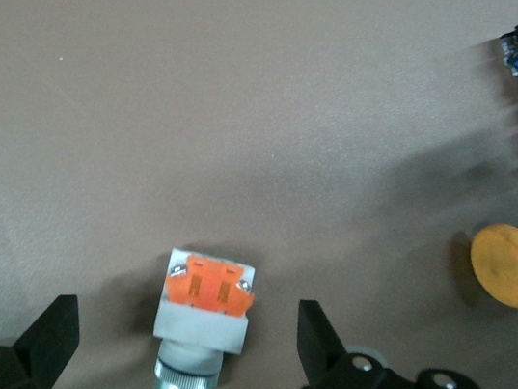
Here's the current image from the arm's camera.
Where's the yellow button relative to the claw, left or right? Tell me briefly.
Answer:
I'd say right.
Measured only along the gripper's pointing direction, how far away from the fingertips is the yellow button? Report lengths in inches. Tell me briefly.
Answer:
About 0.5 in along the axis.
